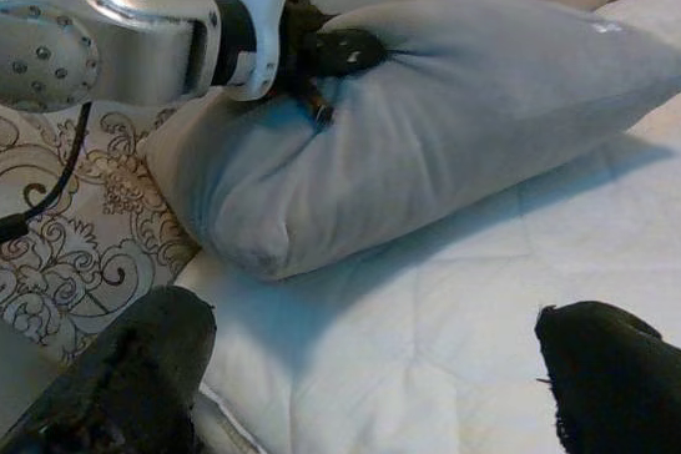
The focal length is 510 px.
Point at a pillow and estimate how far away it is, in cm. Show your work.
Pixel: (495, 87)
Edges: (380, 6), (470, 204)
Size in the image = √((470 - 380)² + (204 - 6)²) = 217 px
Physical size ≈ 15.1 cm
Depth = focal length · physical size / size in the image = 510 · 15.1 / 217 = 35.5 cm
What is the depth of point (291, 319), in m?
0.388
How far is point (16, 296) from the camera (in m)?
0.394
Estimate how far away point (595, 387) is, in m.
0.083
